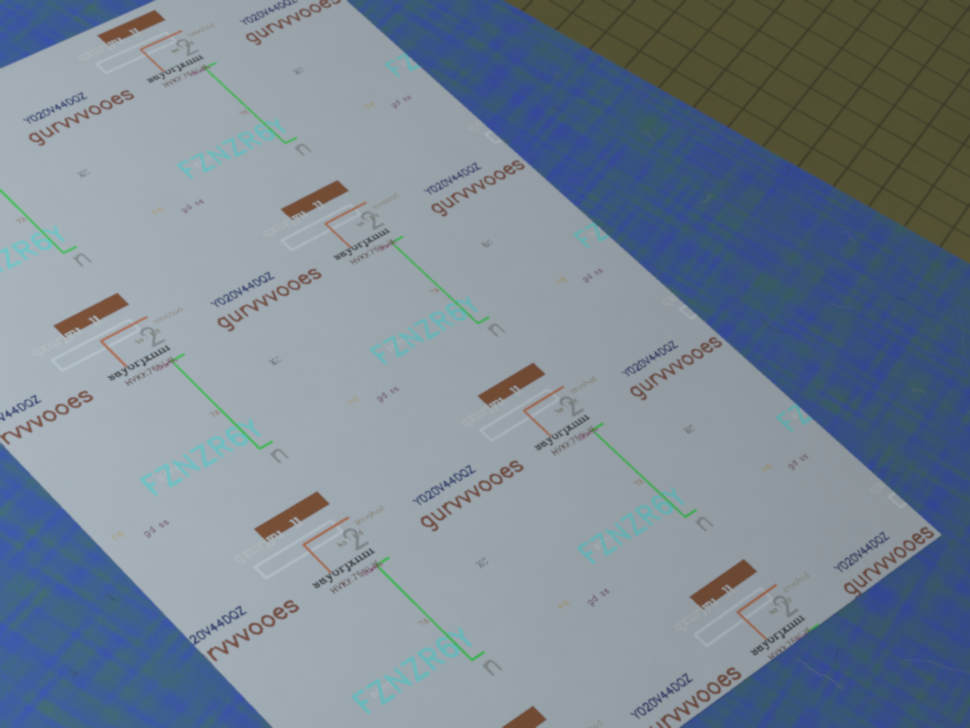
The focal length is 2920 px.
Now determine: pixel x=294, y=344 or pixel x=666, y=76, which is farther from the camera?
pixel x=666, y=76
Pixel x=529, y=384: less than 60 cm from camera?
no
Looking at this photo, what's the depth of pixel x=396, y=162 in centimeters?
~91.5 cm
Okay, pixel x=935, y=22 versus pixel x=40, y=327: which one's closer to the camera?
pixel x=40, y=327
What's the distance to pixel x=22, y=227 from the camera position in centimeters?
~86.0 cm
